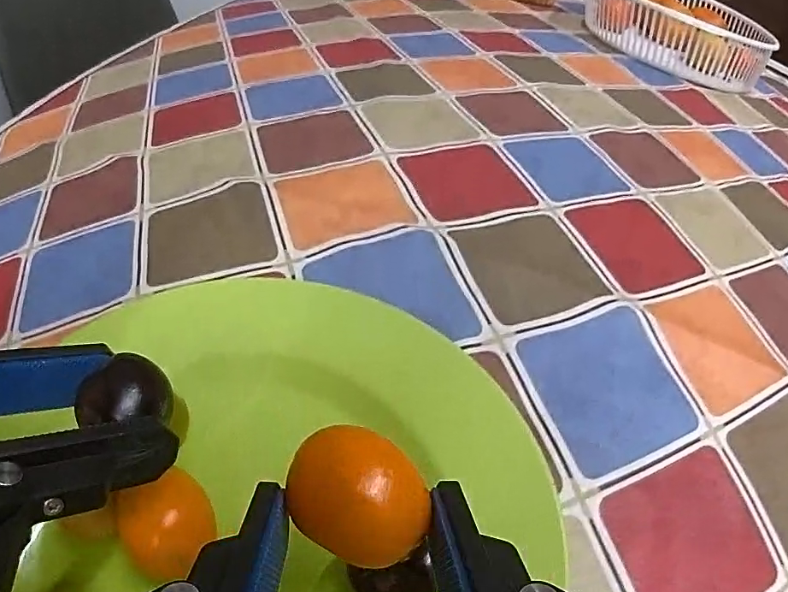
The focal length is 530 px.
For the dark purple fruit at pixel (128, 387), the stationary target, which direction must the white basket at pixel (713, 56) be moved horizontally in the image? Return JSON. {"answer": "left"}
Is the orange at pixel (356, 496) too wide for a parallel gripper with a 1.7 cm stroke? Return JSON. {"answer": true}
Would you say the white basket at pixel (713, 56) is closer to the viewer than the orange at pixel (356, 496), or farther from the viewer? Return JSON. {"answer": "farther"}
